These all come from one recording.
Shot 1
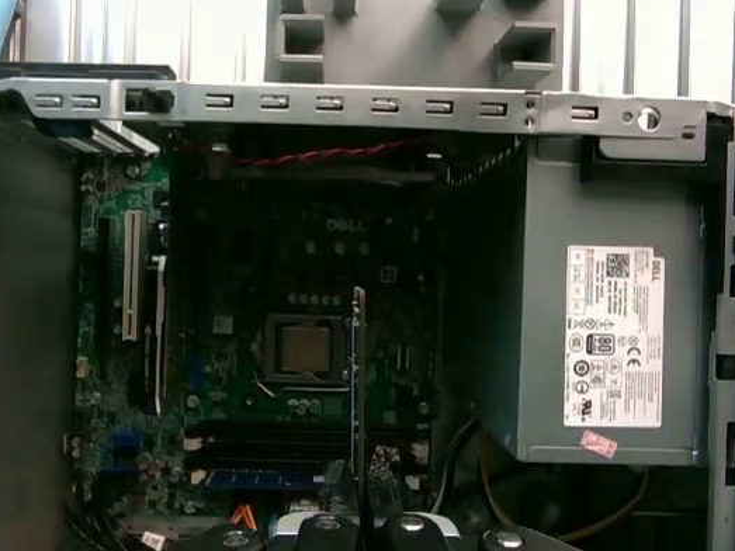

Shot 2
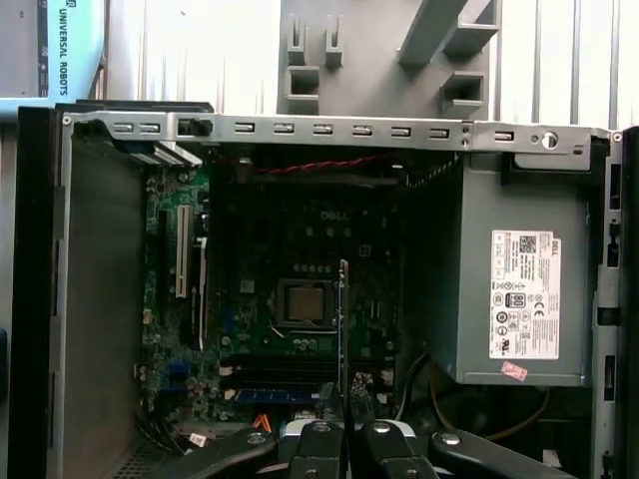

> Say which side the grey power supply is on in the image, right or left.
Right
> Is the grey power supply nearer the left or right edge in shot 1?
Right
